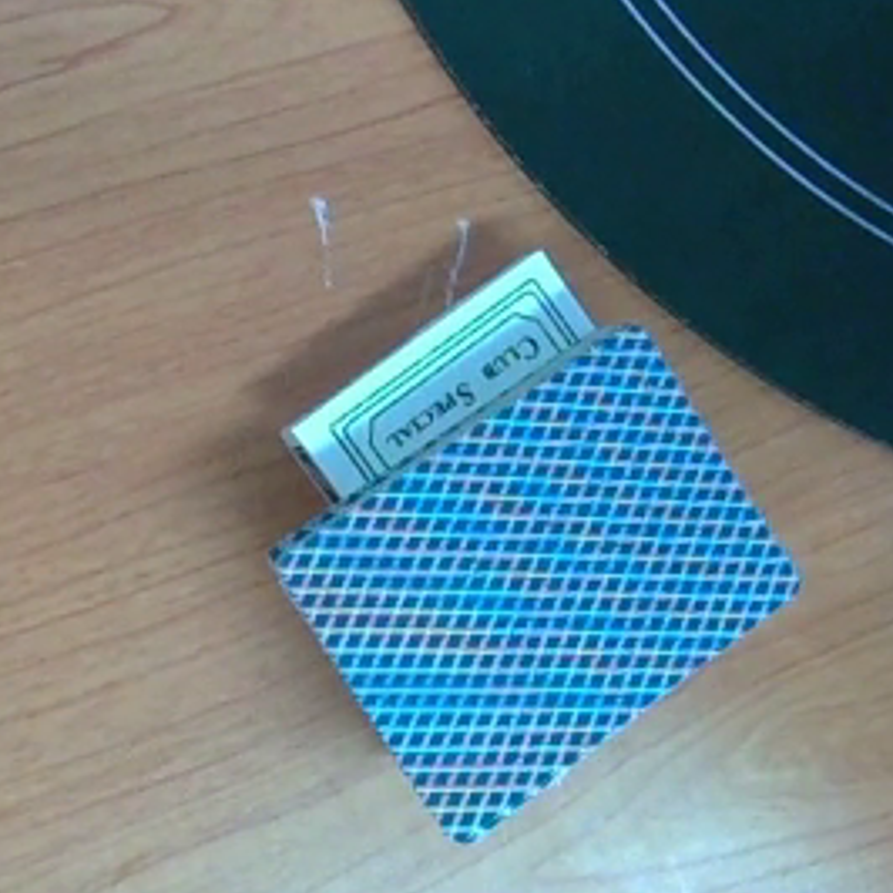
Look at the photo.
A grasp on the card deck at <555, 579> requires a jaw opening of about 0.08 meters.
